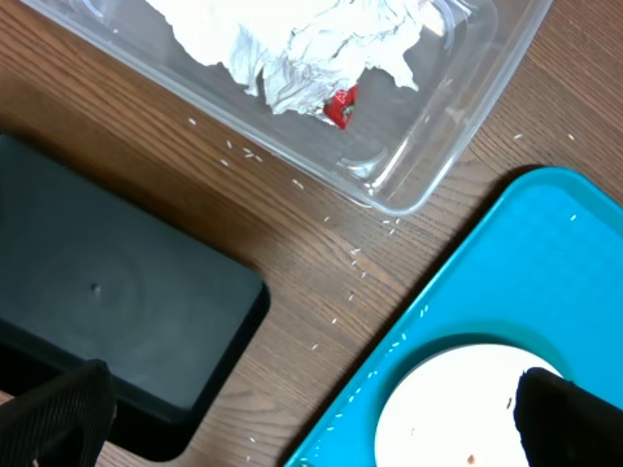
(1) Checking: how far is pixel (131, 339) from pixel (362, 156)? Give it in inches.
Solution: ~10.1 in
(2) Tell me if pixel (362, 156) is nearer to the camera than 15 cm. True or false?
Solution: false
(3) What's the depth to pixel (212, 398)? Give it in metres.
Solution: ~0.378 m
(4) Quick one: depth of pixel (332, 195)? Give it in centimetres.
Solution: ~35.7 cm
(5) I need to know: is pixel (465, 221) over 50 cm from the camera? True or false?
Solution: false
